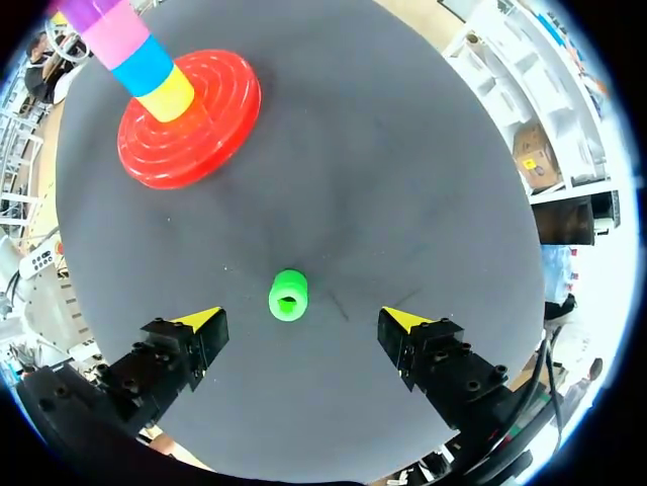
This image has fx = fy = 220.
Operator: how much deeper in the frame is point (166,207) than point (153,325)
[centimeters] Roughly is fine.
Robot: 11cm.
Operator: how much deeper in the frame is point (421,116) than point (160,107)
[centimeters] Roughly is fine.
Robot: 7cm.
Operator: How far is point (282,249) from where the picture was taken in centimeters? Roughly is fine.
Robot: 18cm.
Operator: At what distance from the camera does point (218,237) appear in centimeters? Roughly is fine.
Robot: 18cm.
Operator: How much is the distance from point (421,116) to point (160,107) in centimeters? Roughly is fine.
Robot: 27cm.
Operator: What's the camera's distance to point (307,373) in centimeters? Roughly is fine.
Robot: 18cm.
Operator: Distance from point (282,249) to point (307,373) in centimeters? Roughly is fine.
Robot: 13cm.
